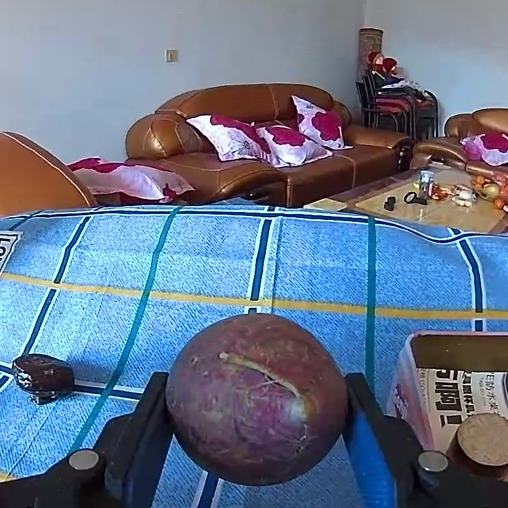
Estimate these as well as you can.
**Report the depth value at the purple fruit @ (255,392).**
8.6 cm

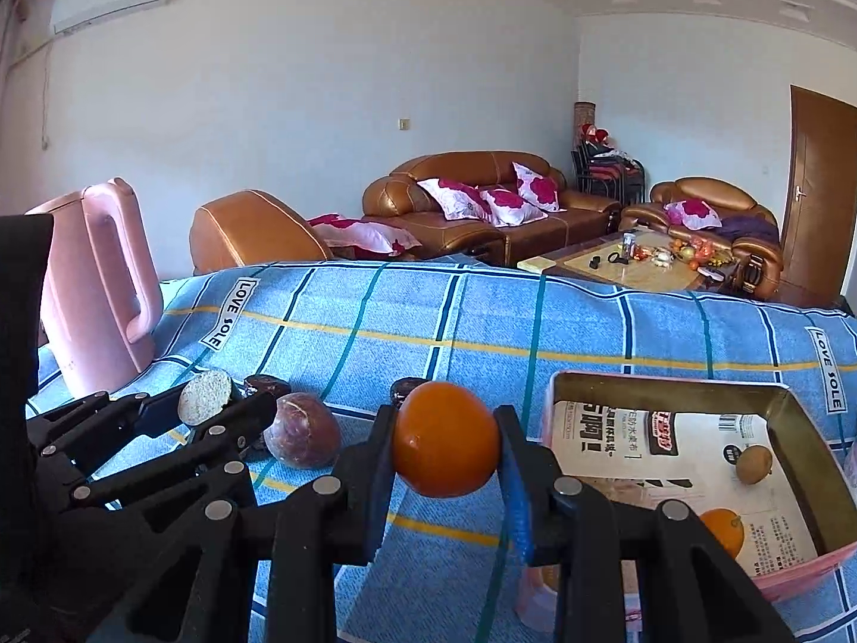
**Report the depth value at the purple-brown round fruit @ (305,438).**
19.4 cm

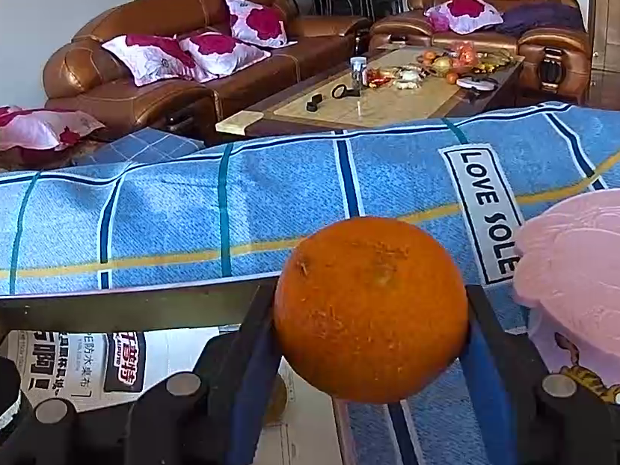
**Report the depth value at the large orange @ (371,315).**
9.2 cm

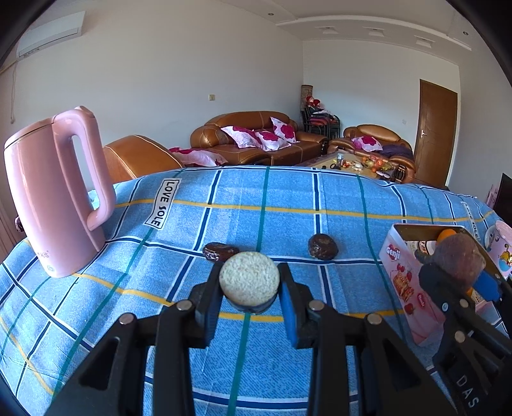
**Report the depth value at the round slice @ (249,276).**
9.9 cm

